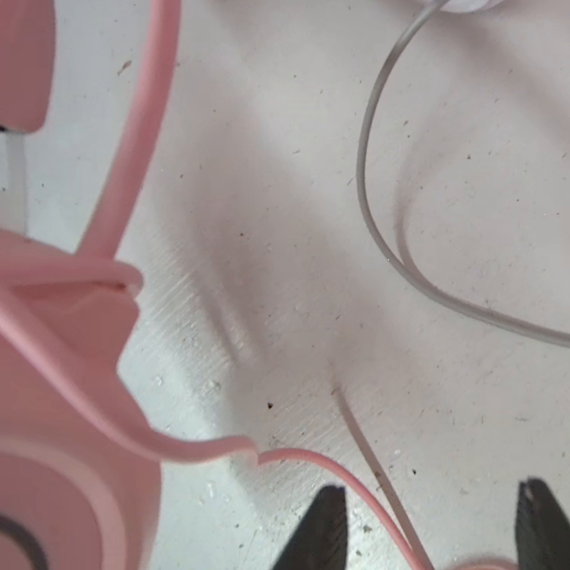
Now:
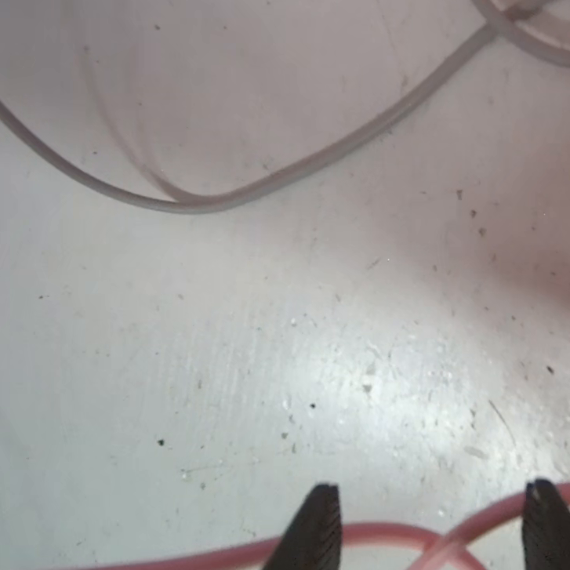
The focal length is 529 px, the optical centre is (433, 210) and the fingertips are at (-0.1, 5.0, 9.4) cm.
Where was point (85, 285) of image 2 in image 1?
[286, 256]
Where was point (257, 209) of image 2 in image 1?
[461, 321]
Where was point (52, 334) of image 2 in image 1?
[230, 264]
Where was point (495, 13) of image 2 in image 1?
out of view
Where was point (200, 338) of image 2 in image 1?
[357, 362]
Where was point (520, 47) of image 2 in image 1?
out of view
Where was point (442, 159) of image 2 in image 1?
out of view
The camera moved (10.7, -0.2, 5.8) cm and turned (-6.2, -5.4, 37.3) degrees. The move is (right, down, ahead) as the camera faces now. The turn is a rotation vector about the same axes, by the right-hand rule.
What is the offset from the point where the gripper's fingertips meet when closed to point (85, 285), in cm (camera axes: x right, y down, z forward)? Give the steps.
Match in image 1: (286, 256)
Lens distortion: small
Corrected for the turn = (286, 256) rotated by (6.2, 5.4, -37.3) degrees = (375, 264)
Parallax in x = 375 - 85 = 290 px
Pixels from centre = 375 - 433 = -58 px
Depth = (focal length * move right - pixels from centre * move ahead) / parallax = (529 * 10.7 - (-58) * 5.8) / 290 = (5660.3 - (-336.4)) / 290 = 5996.7 / 290 = 20.7 cm
Right of the camera = (x - centre x) * depth / focal length = (85 - 433) * 20.7 / 529 = -13.6 cm
Down from the camera = (y - centre y) * depth / focal length = (285 - 210) * 20.7 / 529 = 2.9 cm
Offset = (right, down, depth) - fingertips = (-13.6, 2.9, 20.7) - (-0.1, 5.0, 9.4) = (-13.5, -2.1, 11.3) cm
Between the fingers? no
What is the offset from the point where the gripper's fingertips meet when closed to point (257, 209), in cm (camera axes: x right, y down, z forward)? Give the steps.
Match in image 1: (461, 321)
Lens distortion: small
Corrected for the turn = (461, 321) rotated by (6.2, 5.4, -37.3) degrees = (551, 212)
Parallax in x = 551 - 257 = 294 px
Pixels from centre = 551 - 433 = 118 px
Depth = (focal length * move right - pixels from centre * move ahead) / parallax = (529 * 10.7 - 118 * 5.8) / 294 = (5660.3 - 684.4) / 294 = 4975.9 / 294 = 16.9 cm
Right of the camera = (x - centre x) * depth / focal length = (257 - 433) * 16.9 / 529 = -5.6 cm
Down from the camera = (y - centre y) * depth / focal length = (209 - 210) * 16.9 / 529 = 0.0 cm
Offset = (right, down, depth) - fingertips = (-5.6, 0.0, 16.9) - (-0.1, 5.0, 9.4) = (-5.5, -5.0, 7.5) cm
Between the fingers? no
